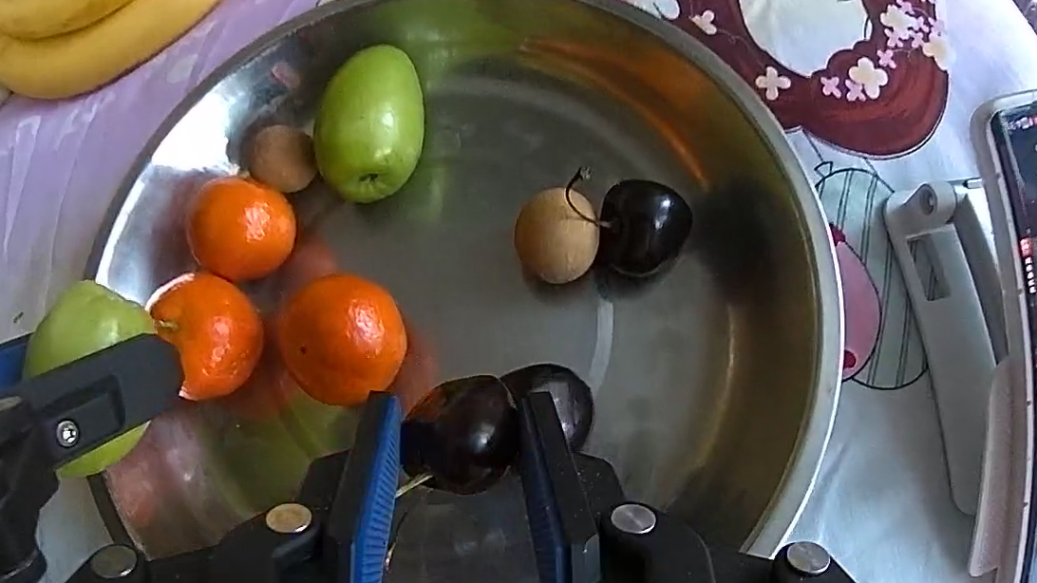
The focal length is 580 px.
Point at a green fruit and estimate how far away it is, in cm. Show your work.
Location: (367, 121)
Opposite edges: (314, 123), (425, 123)
Span in the image = 425 − 314 = 111 px
Actual span ≈ 3.6 cm
Depth = focal length × actual span / span in the image = 580 × 3.6 / 111 = 18.8 cm
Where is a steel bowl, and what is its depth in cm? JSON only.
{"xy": [817, 250], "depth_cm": 12.9}
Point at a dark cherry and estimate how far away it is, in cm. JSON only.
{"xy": [647, 226], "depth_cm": 15.3}
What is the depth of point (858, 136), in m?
0.17
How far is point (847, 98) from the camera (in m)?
0.17
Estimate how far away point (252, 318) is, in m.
0.17
